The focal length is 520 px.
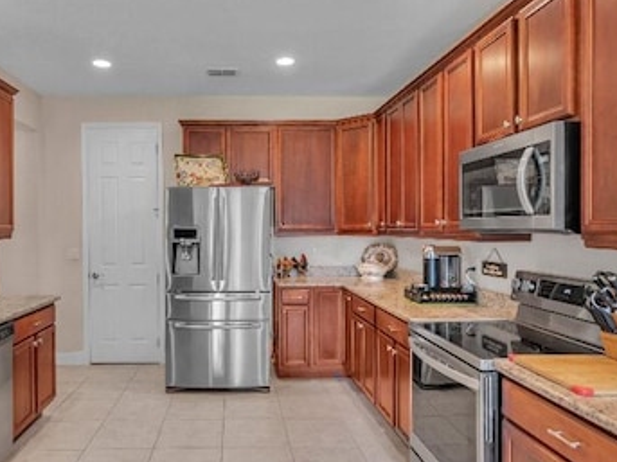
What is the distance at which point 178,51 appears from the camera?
377 centimetres

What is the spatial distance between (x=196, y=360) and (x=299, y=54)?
8.49 feet

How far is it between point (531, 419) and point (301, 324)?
2939mm

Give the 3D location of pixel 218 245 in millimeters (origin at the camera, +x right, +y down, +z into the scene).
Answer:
(-768, 120, 4287)

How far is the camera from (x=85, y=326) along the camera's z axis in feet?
16.3

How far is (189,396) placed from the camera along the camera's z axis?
13.8 ft

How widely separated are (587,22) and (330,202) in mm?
3157

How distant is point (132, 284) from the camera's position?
5067 mm

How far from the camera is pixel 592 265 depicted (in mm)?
2613

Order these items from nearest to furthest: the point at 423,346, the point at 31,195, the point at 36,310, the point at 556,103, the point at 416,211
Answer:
the point at 556,103 → the point at 423,346 → the point at 36,310 → the point at 416,211 → the point at 31,195

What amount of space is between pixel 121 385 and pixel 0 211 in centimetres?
191

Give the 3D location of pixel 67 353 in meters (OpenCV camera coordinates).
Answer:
(-2.43, 1.23, 4.96)

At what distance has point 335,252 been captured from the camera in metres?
5.36

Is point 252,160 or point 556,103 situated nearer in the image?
point 556,103

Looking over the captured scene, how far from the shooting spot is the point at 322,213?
16.7ft

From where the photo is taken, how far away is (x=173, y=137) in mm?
5057

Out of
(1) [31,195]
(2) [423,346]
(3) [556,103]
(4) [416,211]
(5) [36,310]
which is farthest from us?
(1) [31,195]

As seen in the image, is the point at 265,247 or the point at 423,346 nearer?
the point at 423,346

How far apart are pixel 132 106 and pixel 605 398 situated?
459cm

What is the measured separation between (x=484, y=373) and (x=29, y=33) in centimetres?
337

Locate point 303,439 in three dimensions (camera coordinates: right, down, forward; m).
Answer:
(-0.06, 1.38, 3.48)

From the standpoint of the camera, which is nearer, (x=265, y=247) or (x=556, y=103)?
(x=556, y=103)

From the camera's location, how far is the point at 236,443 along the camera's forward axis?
3373 mm
